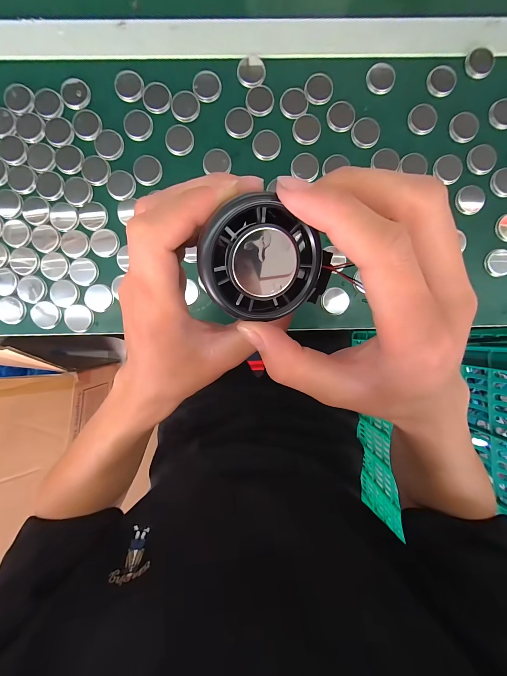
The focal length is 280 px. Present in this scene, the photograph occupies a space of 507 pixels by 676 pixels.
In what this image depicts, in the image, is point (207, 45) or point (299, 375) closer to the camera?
point (299, 375)

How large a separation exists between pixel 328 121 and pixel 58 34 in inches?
12.24

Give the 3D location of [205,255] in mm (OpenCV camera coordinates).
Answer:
(-19, -33, 114)

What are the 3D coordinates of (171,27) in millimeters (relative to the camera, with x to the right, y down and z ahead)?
(-88, -335, 304)

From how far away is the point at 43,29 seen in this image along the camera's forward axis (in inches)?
12.13

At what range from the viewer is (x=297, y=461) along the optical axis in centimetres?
33.3

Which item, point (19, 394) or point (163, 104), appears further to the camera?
point (19, 394)

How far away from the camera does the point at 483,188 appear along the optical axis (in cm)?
31.3

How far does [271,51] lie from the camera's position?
1.012ft

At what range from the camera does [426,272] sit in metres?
0.11

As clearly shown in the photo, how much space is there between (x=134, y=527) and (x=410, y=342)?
0.28m

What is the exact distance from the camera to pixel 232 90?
30.9cm

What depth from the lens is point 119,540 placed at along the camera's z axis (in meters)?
0.24

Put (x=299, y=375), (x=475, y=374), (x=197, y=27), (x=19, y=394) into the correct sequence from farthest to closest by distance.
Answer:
(x=475, y=374) → (x=19, y=394) → (x=197, y=27) → (x=299, y=375)

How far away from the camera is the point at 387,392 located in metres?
0.13

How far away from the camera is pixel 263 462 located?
1.091 feet

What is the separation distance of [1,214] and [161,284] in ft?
1.05

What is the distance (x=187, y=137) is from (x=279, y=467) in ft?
1.26

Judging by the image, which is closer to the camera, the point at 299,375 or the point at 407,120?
the point at 299,375

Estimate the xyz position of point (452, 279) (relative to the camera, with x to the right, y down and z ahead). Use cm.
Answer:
(7.6, -2.2, 10.8)

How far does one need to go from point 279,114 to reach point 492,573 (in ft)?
1.50

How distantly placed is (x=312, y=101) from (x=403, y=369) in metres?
0.34

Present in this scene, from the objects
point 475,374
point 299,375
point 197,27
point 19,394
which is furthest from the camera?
point 475,374
